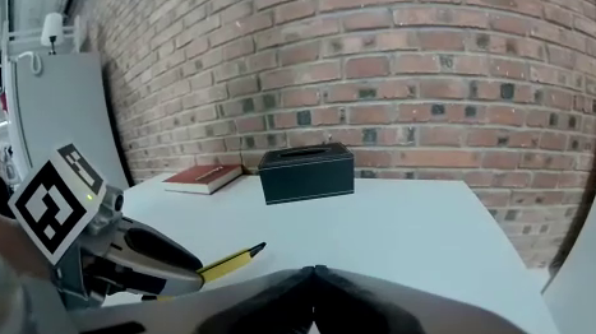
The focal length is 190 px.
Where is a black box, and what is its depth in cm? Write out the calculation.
Location: (305, 172)
Opposite edges: (260, 179), (354, 166)
Apparent span = √((354 − 260)² + (179 − 166)²) = 95 px
Actual span ≈ 19.8 cm
Distance from the camera = focal length × actual span ÷ apparent span = 190 × 19.8 ÷ 95 = 39.6 cm
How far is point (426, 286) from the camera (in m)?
0.188
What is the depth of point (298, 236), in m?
0.312
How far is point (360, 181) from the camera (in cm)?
48.5
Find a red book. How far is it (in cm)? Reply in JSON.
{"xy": [202, 177], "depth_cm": 54.1}
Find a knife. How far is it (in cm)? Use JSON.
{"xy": [231, 260], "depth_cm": 19.0}
